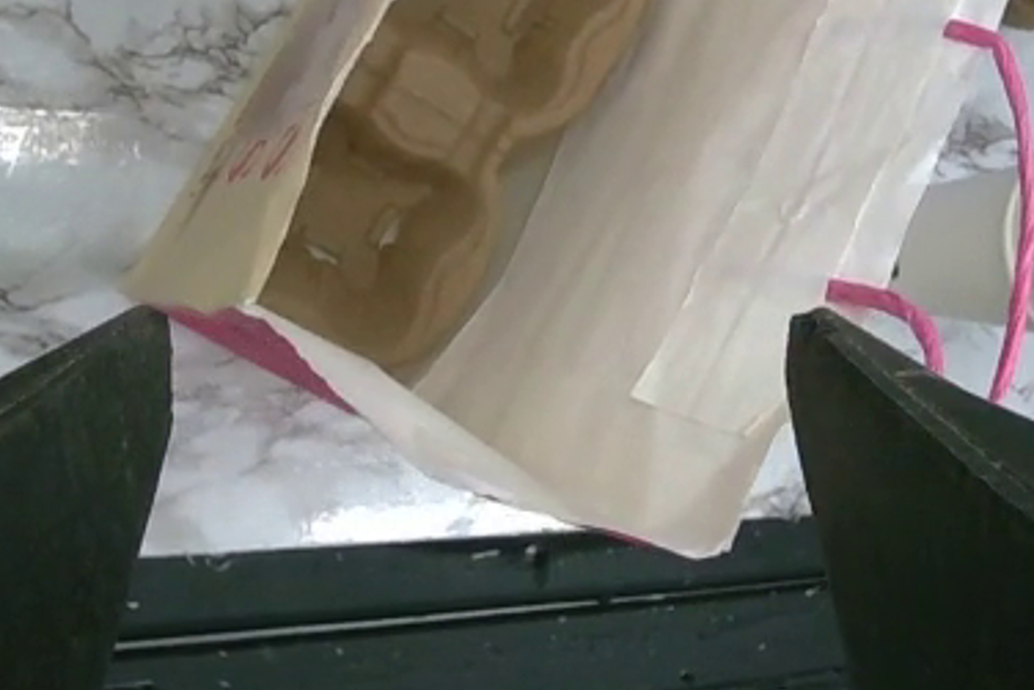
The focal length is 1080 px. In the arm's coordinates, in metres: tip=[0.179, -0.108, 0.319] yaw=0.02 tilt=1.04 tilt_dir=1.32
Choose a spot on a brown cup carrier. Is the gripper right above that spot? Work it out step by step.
Brown cup carrier: at (485, 59)
Where the gripper would land: (200, 319)
Gap right in the picture ≈ 0.098 m
Gap up in the picture ≈ 0.101 m
Picture right, in the arm's axes = (cos(yaw), sin(yaw)) = (cos(0.02), sin(0.02)) = (1.000, 0.020)
Picture up, in the arm's axes = (-sin(yaw), cos(yaw)) = (-0.020, 1.000)
Move = gap right * picture right + gap up * picture up = 0.098 * (1.000, 0.020) + 0.101 * (-0.020, 1.000) = (0.096, 0.103) m
New position = tip + move = (0.179, -0.108) + (0.096, 0.103) = (0.275, -0.005) m
Distance to move = sqrt(0.096^2 + 0.103^2) = 0.141 m
Lined up (within 0.02 m)? 0.141 >= 0.02, so no
